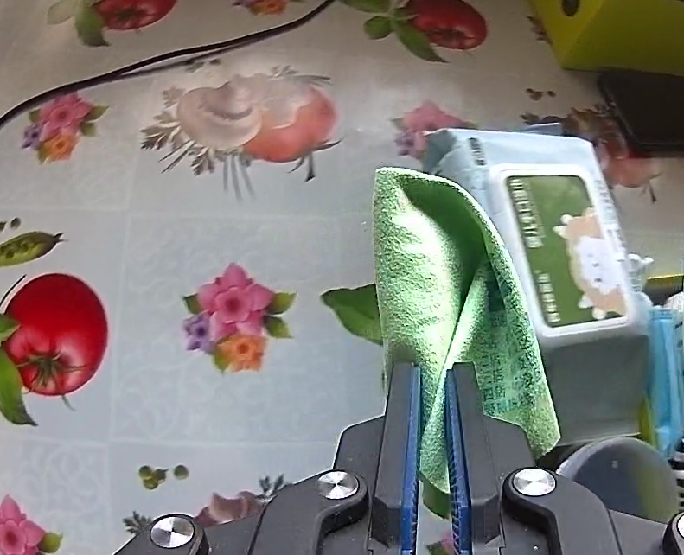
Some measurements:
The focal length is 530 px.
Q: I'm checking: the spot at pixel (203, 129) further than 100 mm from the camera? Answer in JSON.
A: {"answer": true}
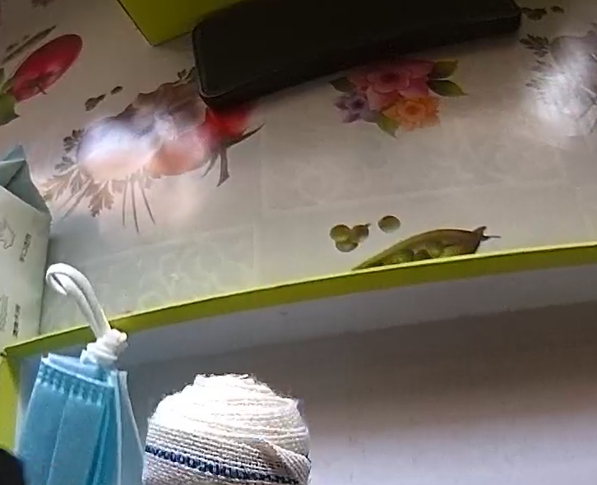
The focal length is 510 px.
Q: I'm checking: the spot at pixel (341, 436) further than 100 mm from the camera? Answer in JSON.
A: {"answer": true}
